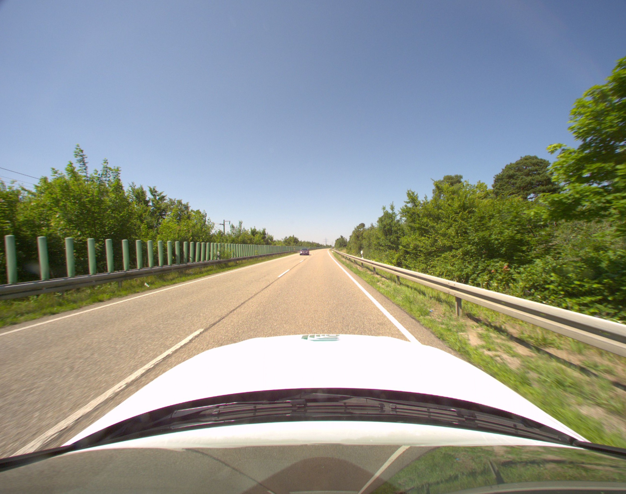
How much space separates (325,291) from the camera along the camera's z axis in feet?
26.1

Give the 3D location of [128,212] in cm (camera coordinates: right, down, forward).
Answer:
(-1114, -193, 1384)

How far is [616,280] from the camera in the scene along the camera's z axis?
5098 millimetres

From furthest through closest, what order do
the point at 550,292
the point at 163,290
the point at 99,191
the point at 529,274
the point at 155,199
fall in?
the point at 155,199, the point at 99,191, the point at 163,290, the point at 529,274, the point at 550,292

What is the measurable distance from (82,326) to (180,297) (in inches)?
112

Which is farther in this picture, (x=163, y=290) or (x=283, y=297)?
(x=163, y=290)

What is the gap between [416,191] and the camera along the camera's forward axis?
15609 mm

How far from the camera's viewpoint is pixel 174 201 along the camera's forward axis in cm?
2293

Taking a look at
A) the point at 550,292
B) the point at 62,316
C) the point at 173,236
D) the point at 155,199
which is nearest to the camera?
the point at 62,316

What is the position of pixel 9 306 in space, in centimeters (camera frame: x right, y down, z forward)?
(-766, 150, 583)

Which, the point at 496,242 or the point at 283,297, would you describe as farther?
the point at 496,242

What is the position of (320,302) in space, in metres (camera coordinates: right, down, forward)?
(0.09, 1.57, 6.50)

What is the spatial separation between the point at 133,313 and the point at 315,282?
6246 mm

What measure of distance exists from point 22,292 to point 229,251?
13.9 metres

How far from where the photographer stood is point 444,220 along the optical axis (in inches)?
492

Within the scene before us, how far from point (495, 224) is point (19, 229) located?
54.0ft

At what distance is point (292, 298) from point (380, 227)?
54.2 ft

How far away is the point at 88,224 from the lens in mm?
11086

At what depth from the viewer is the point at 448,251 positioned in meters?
11.5

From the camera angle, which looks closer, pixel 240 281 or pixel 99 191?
pixel 240 281

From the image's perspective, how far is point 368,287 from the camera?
28.2 ft

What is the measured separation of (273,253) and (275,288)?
28.5 meters

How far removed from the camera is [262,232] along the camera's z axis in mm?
51715
